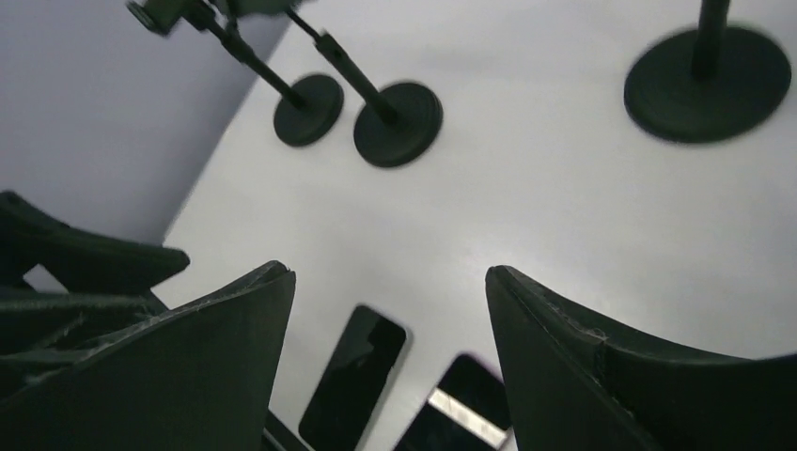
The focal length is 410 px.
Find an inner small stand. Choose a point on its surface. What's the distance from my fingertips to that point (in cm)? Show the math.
Where the fingertips would meet: at (388, 273), depth ~ 14.9 cm
Inner small stand: at (710, 79), depth ~ 32.4 cm
Forward = object depth - fingertip depth = 32.4 - 14.9 = 17.5 cm
Right of the fingertips ~ 25.7 cm
Down from the fingertips ~ -13.5 cm
Distance = sqrt(forward**2 + right**2 + down**2) = sqrt(17.5**2 + 25.7**2 + (-13.5)**2) = 33.9 cm
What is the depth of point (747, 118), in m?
0.308
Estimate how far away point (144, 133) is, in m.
0.606
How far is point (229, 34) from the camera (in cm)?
44.1
